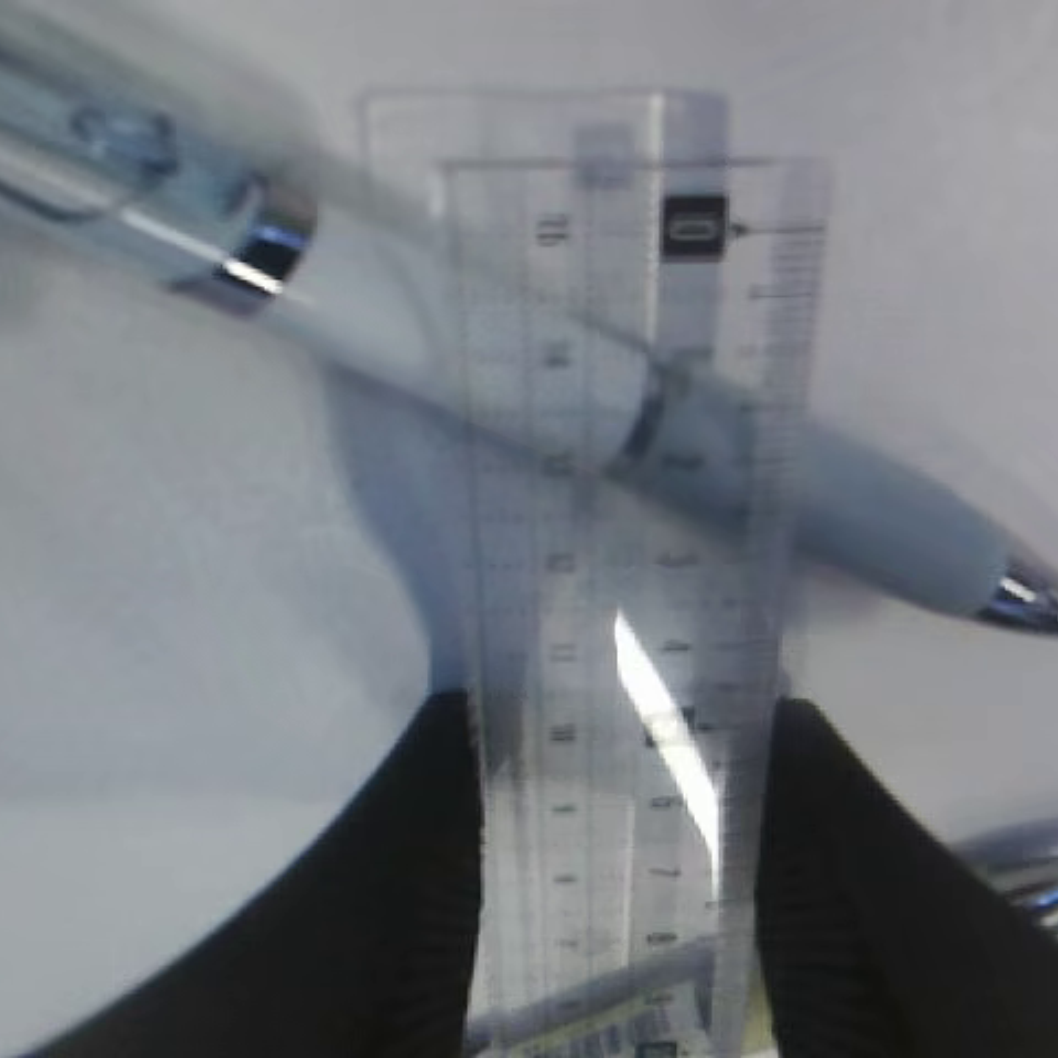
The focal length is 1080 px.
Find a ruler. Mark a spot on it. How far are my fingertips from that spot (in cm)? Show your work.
Where the fingertips would meet: pixel (622, 779), depth ≈ 12.0 cm
Ruler: pixel (622, 618), depth ≈ 10.0 cm
Ahead = object depth - fingertip depth = 10.0 - 12.0 = -2.0 cm
Right of the fingertips ≈ 0.0 cm
Down from the fingertips ≈ -2.0 cm
Total distance = √(ahead² + right² + down²) = √((-2.0)² + 0.0² + (-2.0)²) = 2.8 cm
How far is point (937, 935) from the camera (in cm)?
7.5
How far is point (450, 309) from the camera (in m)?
0.083
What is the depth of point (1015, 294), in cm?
9.4
